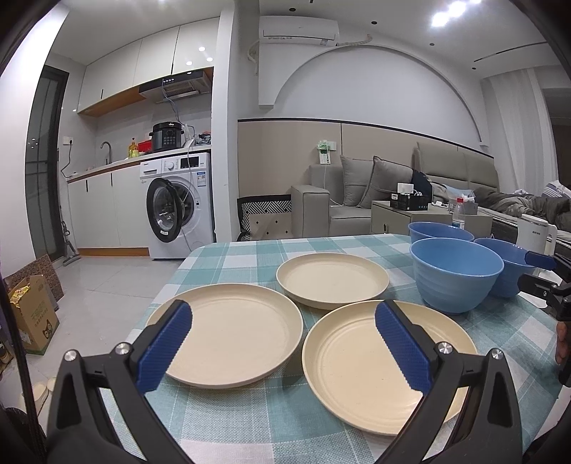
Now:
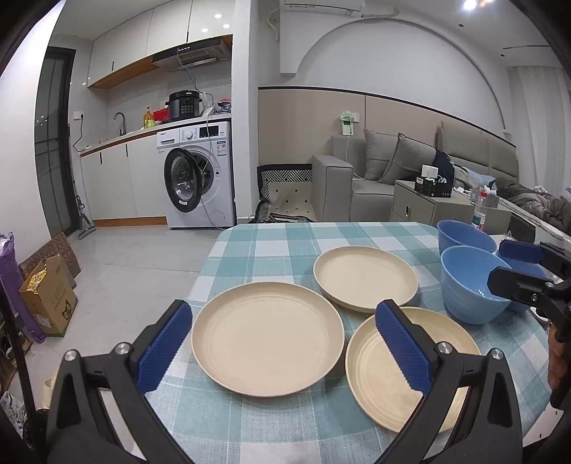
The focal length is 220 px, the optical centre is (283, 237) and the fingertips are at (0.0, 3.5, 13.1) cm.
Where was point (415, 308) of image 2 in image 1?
[399, 302]
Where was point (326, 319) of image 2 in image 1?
[286, 317]
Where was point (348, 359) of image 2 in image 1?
[306, 354]
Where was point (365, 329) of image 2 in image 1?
[327, 325]
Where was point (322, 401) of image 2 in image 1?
[279, 399]
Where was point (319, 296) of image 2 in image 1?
[279, 295]
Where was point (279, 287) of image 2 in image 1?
[239, 289]
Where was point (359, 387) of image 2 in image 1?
[323, 384]
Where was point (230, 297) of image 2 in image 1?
[190, 298]
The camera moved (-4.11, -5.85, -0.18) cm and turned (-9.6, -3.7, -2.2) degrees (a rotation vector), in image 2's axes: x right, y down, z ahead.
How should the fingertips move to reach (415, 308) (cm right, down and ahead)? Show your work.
In image 1: (399, 302)
Lens distortion: too large to triangulate
Estimated depth ≈ 27.1 cm
Right of the camera ≈ 19.6 cm
Down from the camera ≈ 10.5 cm
From the fingertips = (right, down, depth) − fingertips = (19.6, 10.5, 27.1) − (0.0, 3.5, 13.1) = (19.6, 7.0, 14.0) cm
Between the fingers? no
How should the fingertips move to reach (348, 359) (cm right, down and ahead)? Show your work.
In image 1: (306, 354)
Lens distortion: too large to triangulate
Estimated depth ≈ 21.3 cm
Right of the camera ≈ 7.4 cm
Down from the camera ≈ 13.9 cm
From the fingertips = (right, down, depth) − fingertips = (7.4, 13.9, 21.3) − (0.0, 3.5, 13.1) = (7.4, 10.4, 8.2) cm
Between the fingers? no
